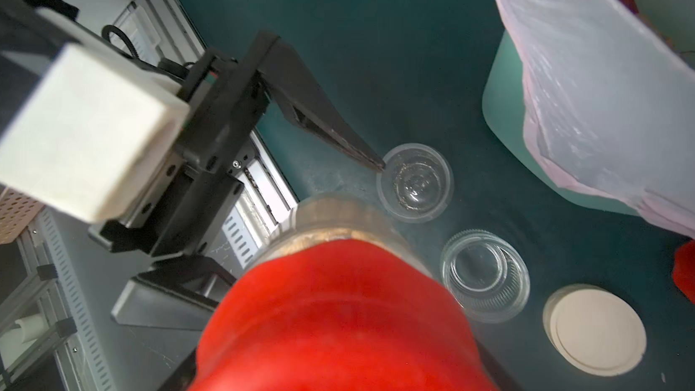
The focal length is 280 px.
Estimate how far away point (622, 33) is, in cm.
10.3
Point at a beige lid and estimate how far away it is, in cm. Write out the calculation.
Pixel: (595, 331)
Edges: (573, 366), (614, 295)
Size in pixels = √((614 - 573)² + (366 - 295)²) = 82 px
Real size ≈ 7.9 cm
Distance from the camera = focal length · real size / size in pixels = 280 · 7.9 / 82 = 27.0 cm
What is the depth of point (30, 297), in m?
0.534
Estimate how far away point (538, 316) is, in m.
0.317
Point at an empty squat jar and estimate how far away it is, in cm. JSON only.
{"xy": [486, 276], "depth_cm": 33.5}
